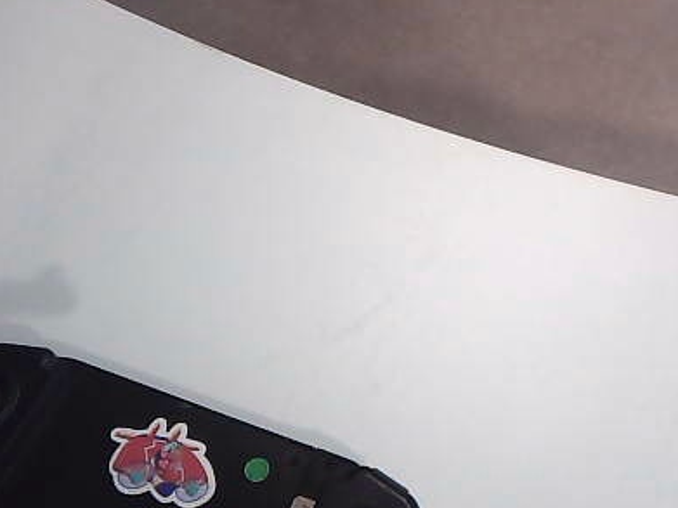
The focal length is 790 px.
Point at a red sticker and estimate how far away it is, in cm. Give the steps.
Pixel: (162, 462)
Edge pixels: (114, 449), (214, 473)
Size in the image = sqrt((214 - 114)^2 + (473 - 449)^2) = 103 px
True size: about 4.3 cm
Distance = focal length * true size / size in the image = 790 * 4.3 / 103 = 33.0 cm
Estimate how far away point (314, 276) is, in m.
0.394
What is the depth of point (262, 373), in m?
0.372
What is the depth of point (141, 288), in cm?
39.6
